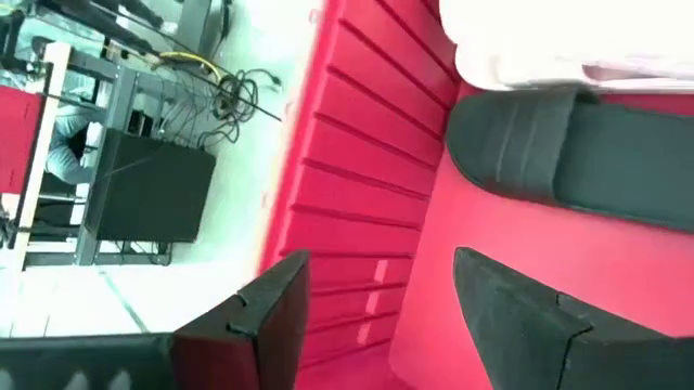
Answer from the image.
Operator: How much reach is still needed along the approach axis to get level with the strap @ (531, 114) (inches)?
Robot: 7.0 in.
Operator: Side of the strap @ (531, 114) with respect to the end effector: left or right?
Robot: Right.
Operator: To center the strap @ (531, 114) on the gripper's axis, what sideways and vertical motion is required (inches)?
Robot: 5.1 in to the right, then 1.0 in up.
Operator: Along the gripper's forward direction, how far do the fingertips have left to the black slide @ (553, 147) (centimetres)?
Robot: 15.7 cm.
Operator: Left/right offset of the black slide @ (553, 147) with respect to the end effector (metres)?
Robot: 0.139 m to the right.
